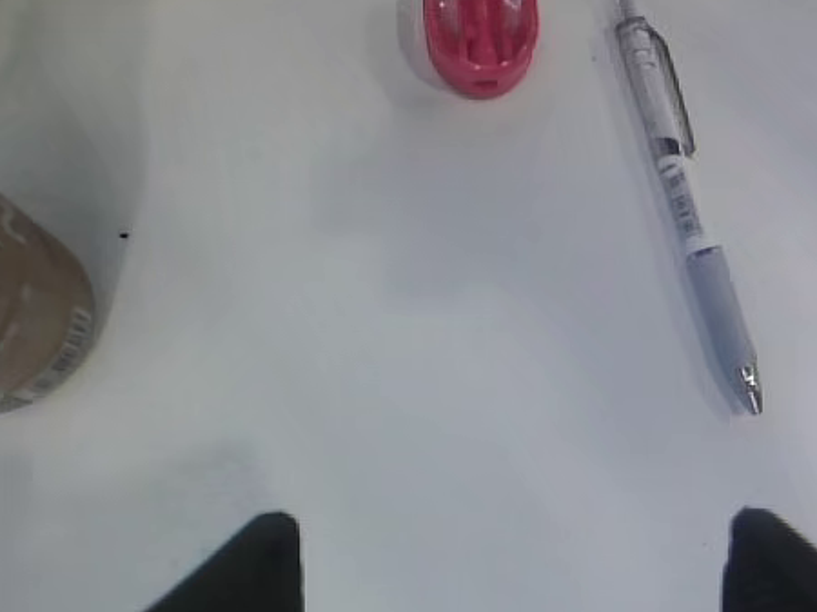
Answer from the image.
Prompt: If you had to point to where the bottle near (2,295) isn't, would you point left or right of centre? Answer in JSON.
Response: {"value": "right"}

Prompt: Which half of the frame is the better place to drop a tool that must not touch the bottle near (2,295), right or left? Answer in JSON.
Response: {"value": "right"}

